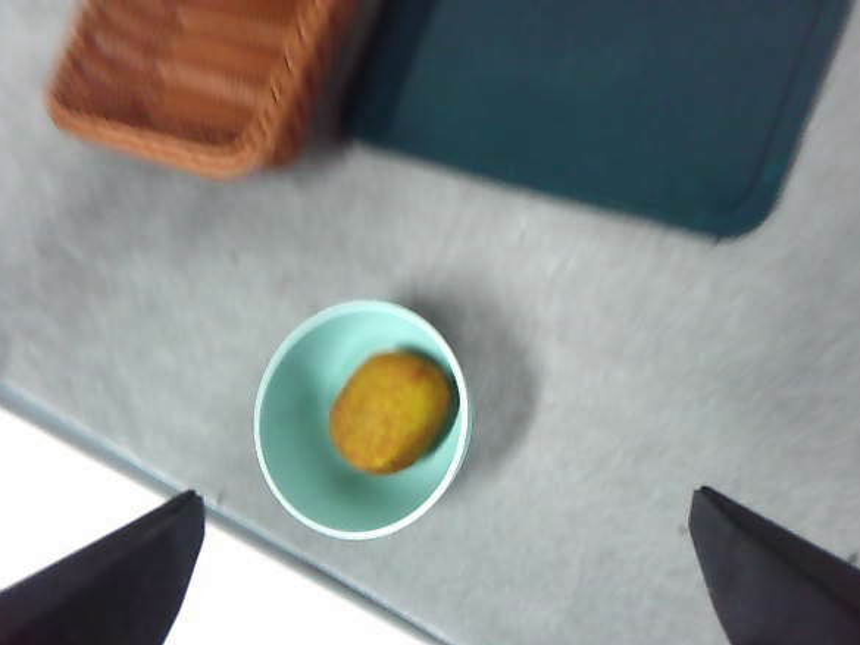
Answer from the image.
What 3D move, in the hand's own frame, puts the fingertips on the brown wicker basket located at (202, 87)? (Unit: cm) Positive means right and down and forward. -17.2, -7.5, 39.9
